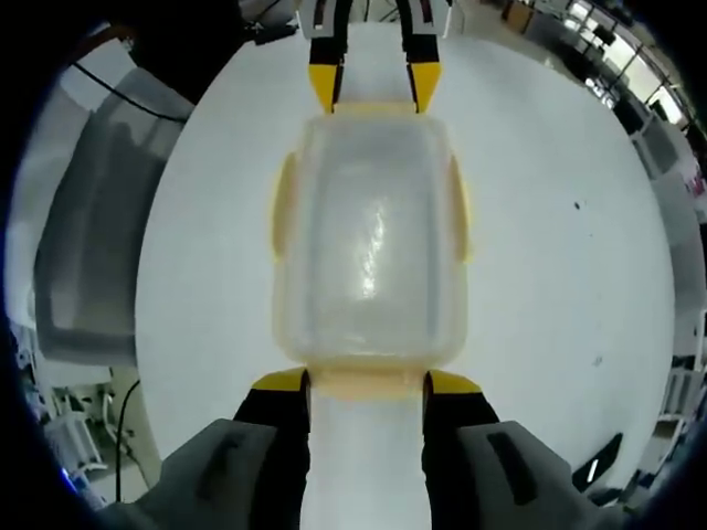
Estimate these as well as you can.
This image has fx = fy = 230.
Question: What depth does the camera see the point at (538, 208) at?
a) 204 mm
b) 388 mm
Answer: a

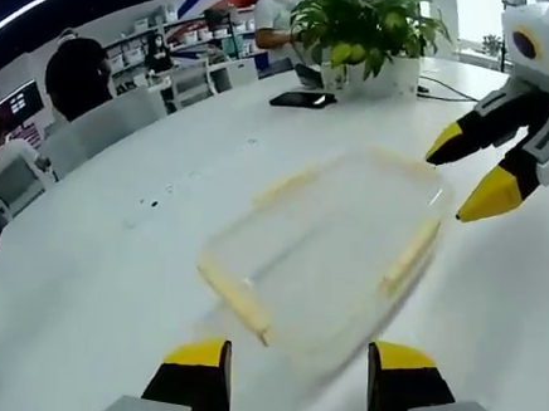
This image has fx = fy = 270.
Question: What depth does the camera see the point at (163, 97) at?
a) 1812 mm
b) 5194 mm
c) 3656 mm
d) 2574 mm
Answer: d

